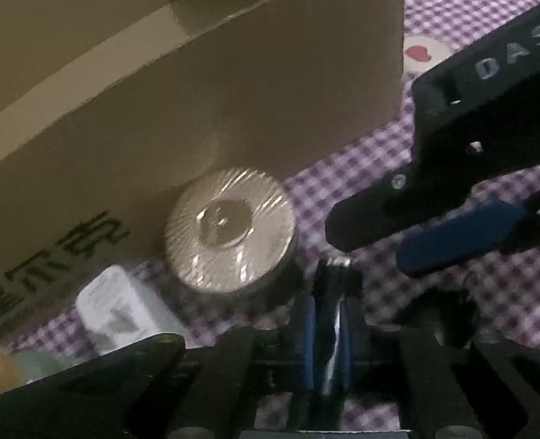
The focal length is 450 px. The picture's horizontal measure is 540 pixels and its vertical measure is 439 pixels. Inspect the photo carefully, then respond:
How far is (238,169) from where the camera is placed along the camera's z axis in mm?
194

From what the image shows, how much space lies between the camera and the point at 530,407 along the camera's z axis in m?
0.061

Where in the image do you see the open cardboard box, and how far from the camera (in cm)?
(142,93), 14.7 cm

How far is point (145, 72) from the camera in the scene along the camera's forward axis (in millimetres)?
141

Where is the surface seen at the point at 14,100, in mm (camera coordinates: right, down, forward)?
(-216, -95, 327)

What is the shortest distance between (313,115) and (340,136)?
2.9 cm

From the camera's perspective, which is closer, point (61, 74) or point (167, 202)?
point (167, 202)

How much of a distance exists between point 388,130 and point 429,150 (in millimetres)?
129

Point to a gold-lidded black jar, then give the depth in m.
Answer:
(230,241), 0.180 m

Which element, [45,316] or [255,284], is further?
[45,316]

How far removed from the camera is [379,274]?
0.202 meters

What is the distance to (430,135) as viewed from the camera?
0.103m

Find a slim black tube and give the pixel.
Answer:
[333, 286]

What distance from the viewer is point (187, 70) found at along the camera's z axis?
0.148 meters

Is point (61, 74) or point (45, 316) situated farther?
point (61, 74)

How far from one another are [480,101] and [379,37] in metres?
0.101

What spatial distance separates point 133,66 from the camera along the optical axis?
1.002 ft

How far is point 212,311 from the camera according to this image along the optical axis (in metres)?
0.212

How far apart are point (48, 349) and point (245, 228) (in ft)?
0.459

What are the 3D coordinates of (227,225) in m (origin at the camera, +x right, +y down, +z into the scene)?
(-0.017, 0.002, 0.183)
